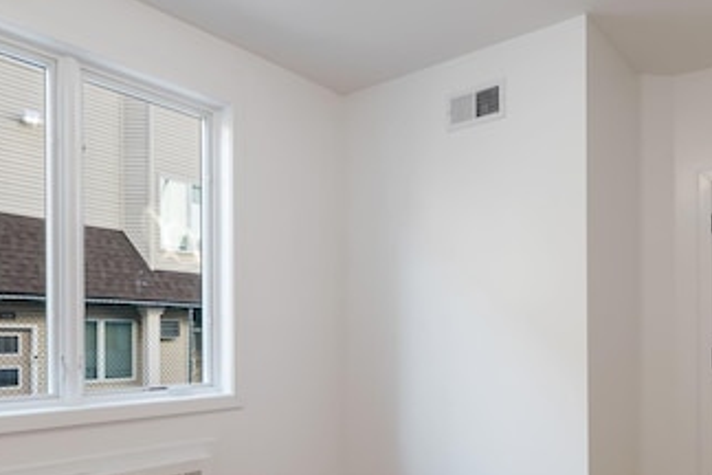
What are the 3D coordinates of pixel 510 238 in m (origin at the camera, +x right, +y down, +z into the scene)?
(0.82, 0.02, 3.10)

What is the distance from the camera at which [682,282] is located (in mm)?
3322

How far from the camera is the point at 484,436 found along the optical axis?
3046mm

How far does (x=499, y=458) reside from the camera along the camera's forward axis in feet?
9.73

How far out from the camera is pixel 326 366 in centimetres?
372

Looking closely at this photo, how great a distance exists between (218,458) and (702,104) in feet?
10.9

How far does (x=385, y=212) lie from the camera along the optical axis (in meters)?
3.71

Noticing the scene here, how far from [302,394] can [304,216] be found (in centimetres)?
107

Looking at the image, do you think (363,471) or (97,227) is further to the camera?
(363,471)

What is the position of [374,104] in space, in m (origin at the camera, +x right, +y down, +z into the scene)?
(0.14, -0.79, 3.87)

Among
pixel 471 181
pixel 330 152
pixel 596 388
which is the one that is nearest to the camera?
pixel 596 388

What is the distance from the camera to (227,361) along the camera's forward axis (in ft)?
10.6

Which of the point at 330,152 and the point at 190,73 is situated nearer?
the point at 190,73

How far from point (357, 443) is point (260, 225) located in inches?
57.6

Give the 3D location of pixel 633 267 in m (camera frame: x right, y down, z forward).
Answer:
(1.61, 0.18, 3.33)

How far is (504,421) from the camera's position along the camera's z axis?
2981 millimetres

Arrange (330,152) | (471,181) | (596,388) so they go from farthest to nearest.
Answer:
(330,152)
(471,181)
(596,388)

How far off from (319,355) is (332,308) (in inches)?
12.3

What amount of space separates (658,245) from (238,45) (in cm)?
261

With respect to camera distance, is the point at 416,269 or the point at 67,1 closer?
the point at 67,1

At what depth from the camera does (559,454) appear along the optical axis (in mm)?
2746

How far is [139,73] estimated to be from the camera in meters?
3.06

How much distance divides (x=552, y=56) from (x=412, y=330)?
1.63 metres
